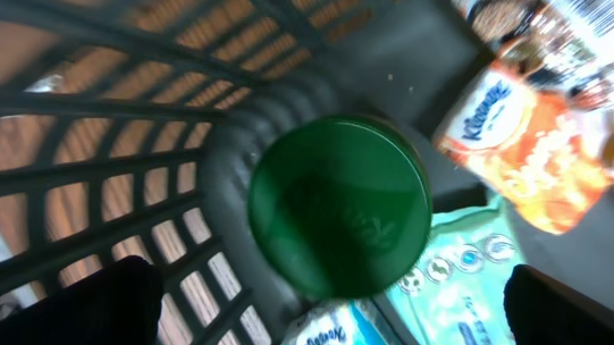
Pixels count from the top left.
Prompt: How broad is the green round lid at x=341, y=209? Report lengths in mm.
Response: Maybe 63 millimetres.

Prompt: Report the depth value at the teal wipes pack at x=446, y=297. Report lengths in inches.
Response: It's about 7.3 inches away.

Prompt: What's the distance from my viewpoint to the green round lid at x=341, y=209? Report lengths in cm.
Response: The depth is 12.7 centimetres.

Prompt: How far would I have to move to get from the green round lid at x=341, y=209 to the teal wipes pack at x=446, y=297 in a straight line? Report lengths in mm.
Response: Straight line: 98 millimetres.

